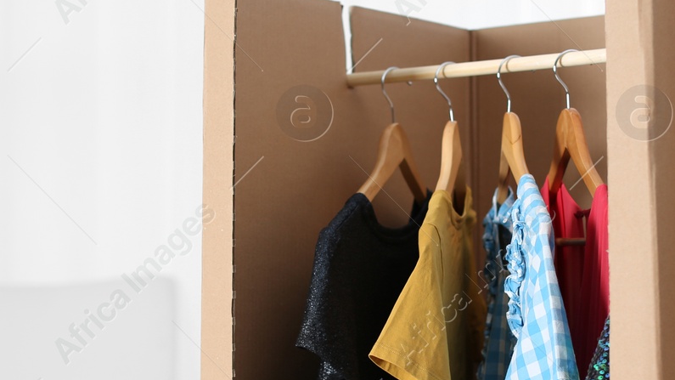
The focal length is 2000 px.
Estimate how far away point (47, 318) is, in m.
4.66
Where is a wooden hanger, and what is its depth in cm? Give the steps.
Position in the image: (451, 150)
Endpoints: (442, 64), (458, 212)
Size in pixels = sqrt((458 - 442)^2 + (212 - 64)^2) = 149 px
Actual size: about 23.5 cm
Distance from the camera = focal length * actual size / size in pixels = 2000 * 23.5 / 149 = 315.4 cm
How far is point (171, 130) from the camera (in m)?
4.60
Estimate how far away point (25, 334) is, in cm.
465.6
